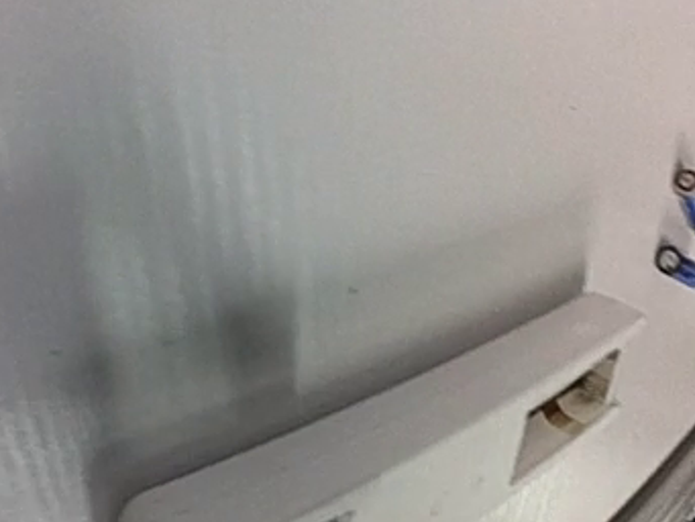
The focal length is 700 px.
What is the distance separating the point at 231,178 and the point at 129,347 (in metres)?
0.029

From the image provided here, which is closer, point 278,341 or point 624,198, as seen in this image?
point 278,341

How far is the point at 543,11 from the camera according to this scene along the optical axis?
14.3 centimetres

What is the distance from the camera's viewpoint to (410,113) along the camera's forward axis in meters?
0.123

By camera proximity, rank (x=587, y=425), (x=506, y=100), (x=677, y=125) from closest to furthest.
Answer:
1. (x=506, y=100)
2. (x=587, y=425)
3. (x=677, y=125)

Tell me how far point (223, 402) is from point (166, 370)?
0.014 meters

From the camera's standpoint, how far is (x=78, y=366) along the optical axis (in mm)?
93

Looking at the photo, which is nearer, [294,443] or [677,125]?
[294,443]

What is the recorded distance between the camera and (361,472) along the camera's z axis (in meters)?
0.118

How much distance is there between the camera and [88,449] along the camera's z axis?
9.8 cm

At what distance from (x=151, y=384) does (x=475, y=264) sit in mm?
79

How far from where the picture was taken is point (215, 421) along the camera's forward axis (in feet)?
0.376

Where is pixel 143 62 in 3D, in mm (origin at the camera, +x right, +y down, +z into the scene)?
(-26, -26, 85)

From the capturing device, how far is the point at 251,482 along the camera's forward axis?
112mm

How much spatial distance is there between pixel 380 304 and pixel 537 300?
6.3 cm

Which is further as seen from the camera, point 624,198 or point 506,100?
point 624,198

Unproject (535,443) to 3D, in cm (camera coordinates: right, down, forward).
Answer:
(4.7, 4.4, 16.5)

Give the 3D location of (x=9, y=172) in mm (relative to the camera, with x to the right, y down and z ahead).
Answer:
(-41, -11, 77)

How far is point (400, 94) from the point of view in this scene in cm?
12.0

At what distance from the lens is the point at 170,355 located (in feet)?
0.339

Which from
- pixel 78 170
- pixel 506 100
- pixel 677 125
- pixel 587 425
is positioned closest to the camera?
pixel 78 170

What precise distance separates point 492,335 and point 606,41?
0.264ft

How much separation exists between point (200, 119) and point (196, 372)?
1.59 inches
